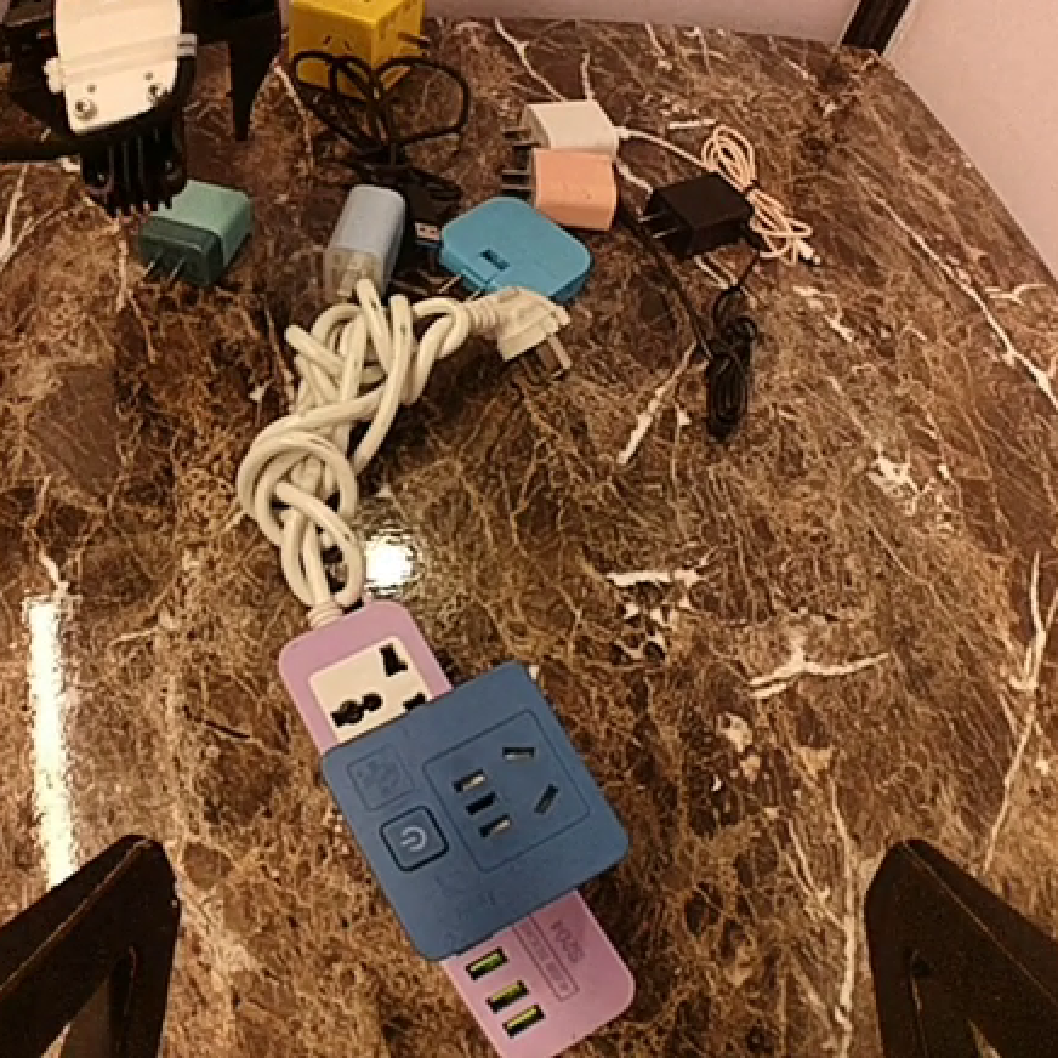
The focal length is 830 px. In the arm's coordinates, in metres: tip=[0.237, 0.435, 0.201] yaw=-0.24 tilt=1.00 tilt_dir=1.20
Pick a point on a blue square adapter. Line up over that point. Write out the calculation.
Blue square adapter: pixel (479, 816)
Where the gripper would land: (448, 914)
Offset right in the picture ≈ 0.006 m
Offset up in the picture ≈ 0.024 m
Picture right, in the arm's axes = (cos(yaw), sin(yaw)) = (cos(-0.24), sin(-0.24)) = (0.971, -0.238)
Picture up, in the arm's axes = (-sin(yaw), cos(yaw)) = (0.238, 0.971)
Move = offset right · picture right + offset up · picture up = 0.006 · (0.971, -0.238) + 0.024 · (0.238, 0.971) = (0.012, 0.022) m
New position = tip + move = (0.237, 0.435) + (0.012, 0.022) = (0.249, 0.457) m
Distance to move = √(0.012² + 0.022²) = 0.025 m
Lined up already (within 0.02 m)? 0.025 ≥ 0.02, so no
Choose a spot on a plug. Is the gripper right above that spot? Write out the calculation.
Plug: pixel (192, 239)
Where the gripper would land: (448, 914)
Offset right in the picture ≈ -0.123 m
Offset up in the picture ≈ 0.271 m
Picture right, in the arm's axes = (cos(yaw), sin(yaw)) = (cos(-0.24), sin(-0.24)) = (0.971, -0.238)
Picture up, in the arm's axes = (-sin(yaw), cos(yaw)) = (0.238, 0.971)
Move = offset right · picture right + offset up · picture up = -0.123 · (0.971, -0.238) + 0.271 · (0.238, 0.971) = (-0.055, 0.292) m
New position = tip + move = (0.237, 0.435) + (-0.055, 0.292) = (0.182, 0.727) m
Distance to move = √((-0.055)² + 0.292²) = 0.297 m
Lined up (within 0.02 m)? 0.297 ≥ 0.02, so no
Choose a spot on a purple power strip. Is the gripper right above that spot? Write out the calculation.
Purple power strip: pixel (559, 950)
Where the gripper would land: (448, 914)
Offset right in the picture ≈ 0.040 m
Offset up in the picture ≈ -0.011 m
Picture right, in the arm's axes = (cos(yaw), sin(yaw)) = (cos(-0.24), sin(-0.24)) = (0.971, -0.238)
Picture up, in the arm's axes = (-sin(yaw), cos(yaw)) = (0.238, 0.971)
Move = offset right · picture right + offset up · picture up = 0.040 · (0.971, -0.238) + (-0.011) · (0.238, 0.971) = (0.036, -0.020) m
New position = tip + move = (0.237, 0.435) + (0.036, -0.020) = (0.273, 0.415) m
Distance to move = √(0.036² + (-0.020)²) = 0.041 m
Lined up (within 0.02 m)? 0.041 ≥ 0.02, so no
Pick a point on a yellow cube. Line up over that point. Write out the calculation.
Yellow cube: pixel (348, 13)
Where the gripper would land: (448, 914)
Offset right in the picture ≈ -0.075 m
Offset up in the picture ≈ 0.427 m
Picture right, in the arm's axes = (cos(yaw), sin(yaw)) = (cos(-0.24), sin(-0.24)) = (0.971, -0.238)
Picture up, in the arm's axes = (-sin(yaw), cos(yaw)) = (0.238, 0.971)
Move = offset right · picture right + offset up · picture up = -0.075 · (0.971, -0.238) + 0.427 · (0.238, 0.971) = (0.029, 0.432) m
New position = tip + move = (0.237, 0.435) + (0.029, 0.432) = (0.266, 0.867) m
Distance to move = √(0.029² + 0.432²) = 0.433 m
Lined up already (within 0.02 m)? 0.433 ≥ 0.02, so no
